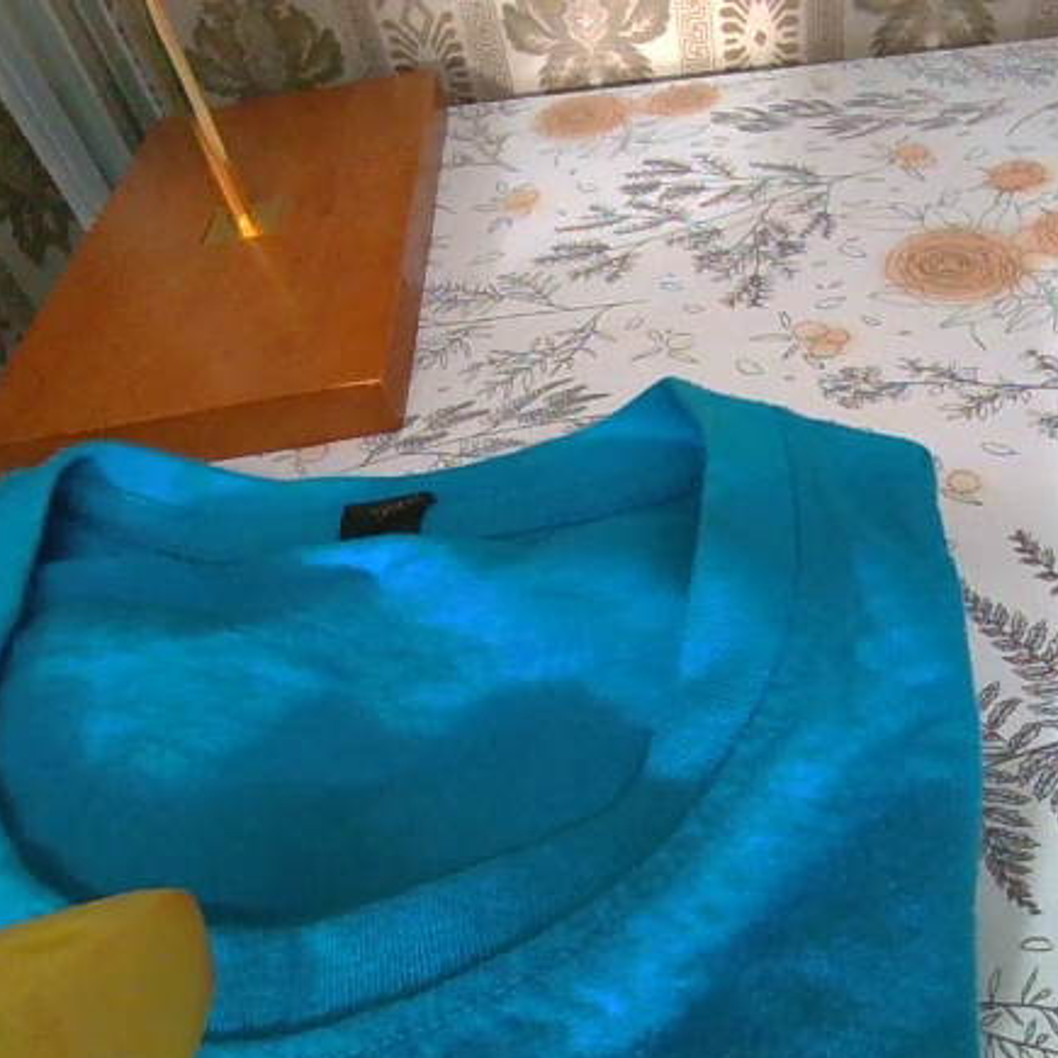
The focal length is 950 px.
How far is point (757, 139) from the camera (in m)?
0.35
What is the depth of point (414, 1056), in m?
0.12
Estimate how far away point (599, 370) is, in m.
0.27
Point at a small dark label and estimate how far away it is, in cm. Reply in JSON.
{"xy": [390, 516], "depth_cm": 19.5}
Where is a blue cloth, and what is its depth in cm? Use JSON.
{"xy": [563, 801], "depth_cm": 14.6}
